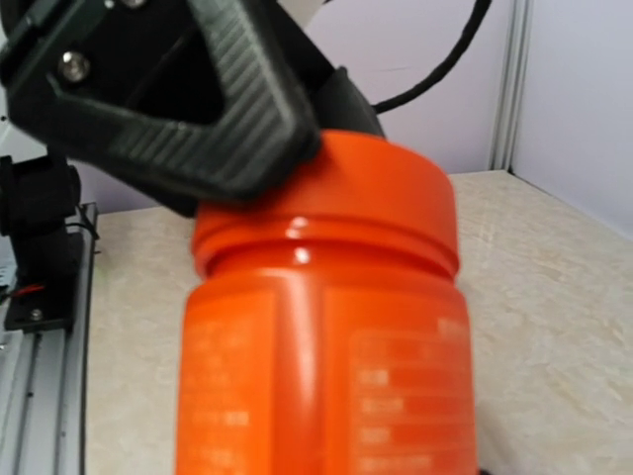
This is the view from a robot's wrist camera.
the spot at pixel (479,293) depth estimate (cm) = 52.8
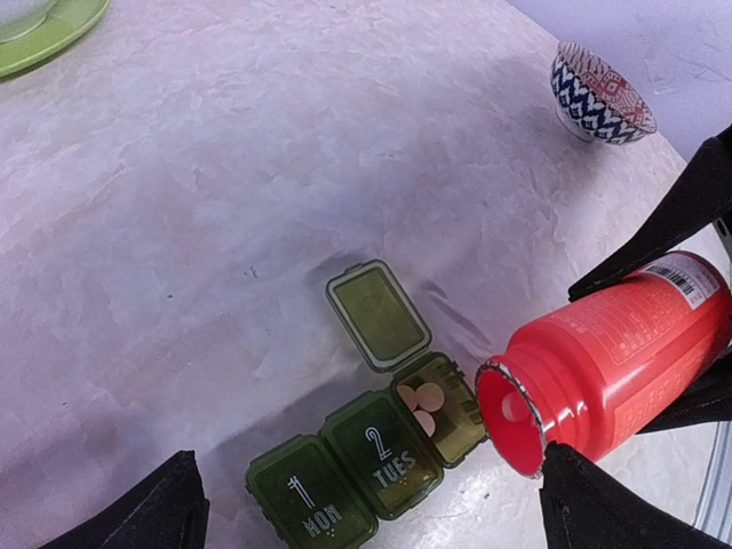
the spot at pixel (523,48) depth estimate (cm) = 39.0
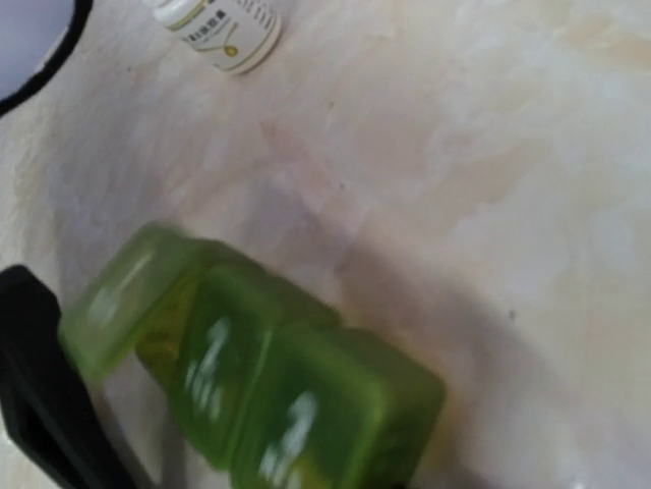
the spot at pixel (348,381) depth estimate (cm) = 8.3
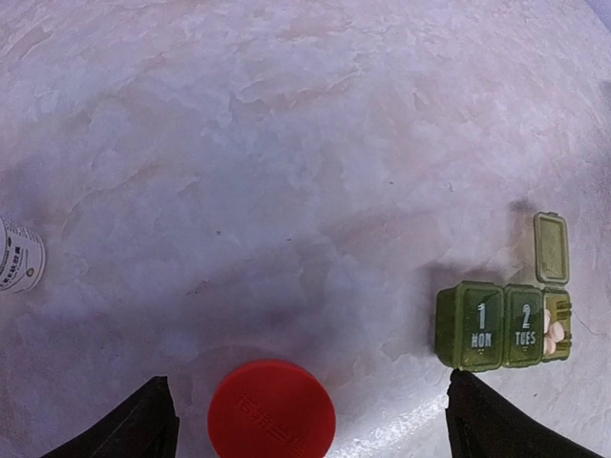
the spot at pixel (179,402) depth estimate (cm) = 12.8
